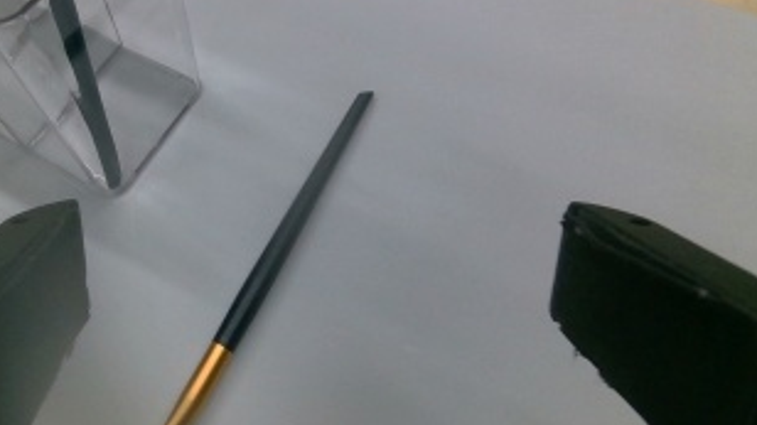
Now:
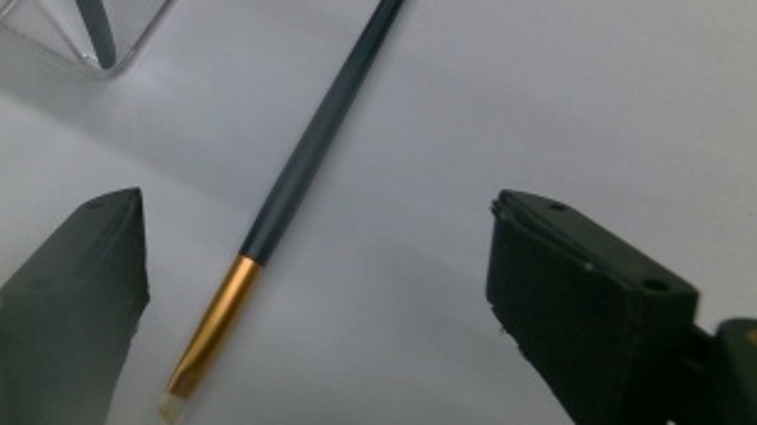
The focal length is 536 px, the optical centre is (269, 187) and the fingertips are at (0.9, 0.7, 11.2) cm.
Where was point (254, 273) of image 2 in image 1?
[225, 358]
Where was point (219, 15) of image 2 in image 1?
[207, 148]
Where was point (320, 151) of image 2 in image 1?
[283, 254]
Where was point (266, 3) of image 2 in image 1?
[243, 138]
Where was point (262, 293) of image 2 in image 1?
[232, 375]
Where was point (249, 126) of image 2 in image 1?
[226, 236]
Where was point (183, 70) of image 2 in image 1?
[175, 191]
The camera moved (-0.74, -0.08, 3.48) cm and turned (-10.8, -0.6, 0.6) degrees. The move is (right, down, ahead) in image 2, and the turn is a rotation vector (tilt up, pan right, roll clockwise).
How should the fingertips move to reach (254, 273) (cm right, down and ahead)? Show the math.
Same point in image 1: (225, 358)
Lens distortion: small
Without the rotation = (225, 358) rotated by (10.8, 0.6, -0.6) degrees = (234, 252)
Parallax in y = 252 - 273 = -21 px
Pixels from centre = 252 - 187 = 65 px
Depth = (focal length × move down - pixels from centre × move ahead) / parallax = (536 × (-0.08) - 65 × 3.48) / (-21) = (-42.88 - 226.2) / (-21) = -269.08 / (-21) = 12.8 cm
Right of the camera = (x - centre x) × depth / focal length = (254 - 269) × 12.8 / 536 = -0.4 cm
Down from the camera = (y - centre y) × depth / focal length = (273 - 187) × 12.8 / 536 = 2.1 cm
Offset = (right, down, depth) - fingertips = (-0.4, 2.1, 12.8) - (0.9, 0.7, 11.2) = (-1.3, 1.4, 1.6) cm
Between the fingers? no
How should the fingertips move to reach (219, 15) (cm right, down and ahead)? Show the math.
Same point in image 1: (207, 148)
Lens distortion: small
Without the rotation = (207, 148) rotated by (10.8, 0.6, -0.6) degrees = (210, 45)
Parallax in y = 45 - 15 = 30 px
Pixels from centre = 45 - 187 = -142 px
Depth = (focal length × move down - pixels from centre × move ahead) / parallax = (536 × (-0.08) - (-142) × 3.48) / 30 = (-42.88 - (-494.16)) / 30 = 451.28 / 30 = 15.0 cm
Right of the camera = (x - centre x) × depth / focal length = (219 - 269) × 15.0 / 536 = -1.4 cm
Down from the camera = (y - centre y) × depth / focal length = (15 - 187) × 15.0 / 536 = -4.8 cm
Offset = (right, down, depth) - fingertips = (-1.4, -4.8, 15.0) - (0.9, 0.7, 11.2) = (-2.3, -5.5, 3.8) cm
Between the fingers? no
